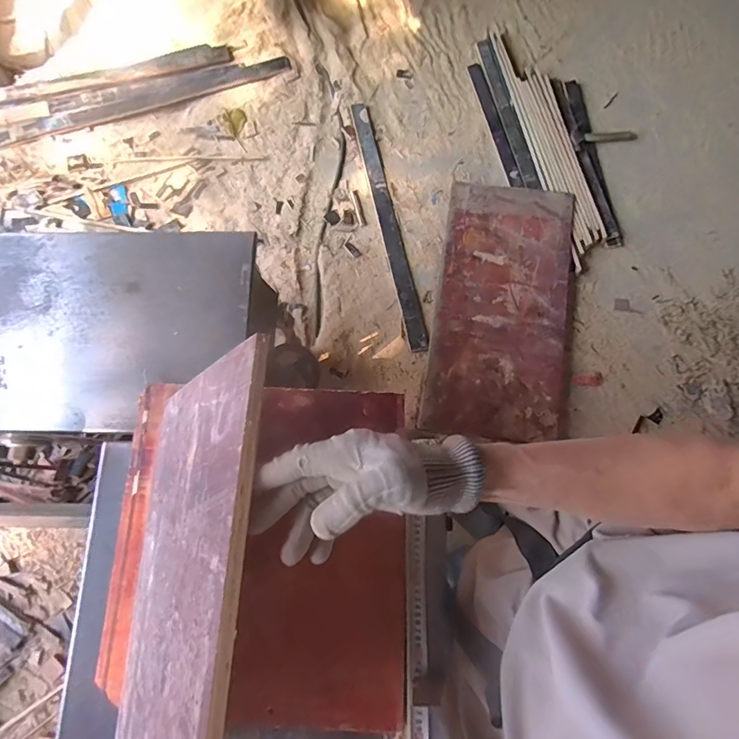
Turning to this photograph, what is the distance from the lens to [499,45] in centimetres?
184.3

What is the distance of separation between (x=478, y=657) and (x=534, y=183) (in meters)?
1.739

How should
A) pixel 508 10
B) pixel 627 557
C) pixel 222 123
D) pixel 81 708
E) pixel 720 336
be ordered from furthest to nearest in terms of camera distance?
1. pixel 508 10
2. pixel 222 123
3. pixel 720 336
4. pixel 81 708
5. pixel 627 557

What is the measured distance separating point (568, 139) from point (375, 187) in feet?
2.626

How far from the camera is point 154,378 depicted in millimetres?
763

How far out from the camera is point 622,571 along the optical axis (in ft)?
1.178

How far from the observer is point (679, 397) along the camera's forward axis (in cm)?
152.4

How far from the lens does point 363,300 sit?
63.15 inches

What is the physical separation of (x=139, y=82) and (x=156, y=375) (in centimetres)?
161.9

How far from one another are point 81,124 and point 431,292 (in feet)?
5.025

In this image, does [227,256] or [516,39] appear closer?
[227,256]

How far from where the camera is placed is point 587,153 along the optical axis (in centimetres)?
171.3

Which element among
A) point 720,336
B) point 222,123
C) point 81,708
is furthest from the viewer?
point 222,123

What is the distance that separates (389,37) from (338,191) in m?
0.800

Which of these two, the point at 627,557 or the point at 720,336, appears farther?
the point at 720,336

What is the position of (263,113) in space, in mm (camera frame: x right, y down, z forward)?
(-432, -1045, 1761)

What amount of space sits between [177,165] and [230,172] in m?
0.218

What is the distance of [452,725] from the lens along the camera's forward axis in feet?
1.545

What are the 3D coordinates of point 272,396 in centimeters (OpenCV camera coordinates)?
(-16.4, 4.5, 73.1)

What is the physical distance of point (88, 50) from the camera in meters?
1.804

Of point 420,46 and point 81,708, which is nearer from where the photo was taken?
point 81,708

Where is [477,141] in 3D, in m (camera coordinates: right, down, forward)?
(0.439, -0.926, 1.750)

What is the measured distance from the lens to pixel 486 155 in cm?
175.4
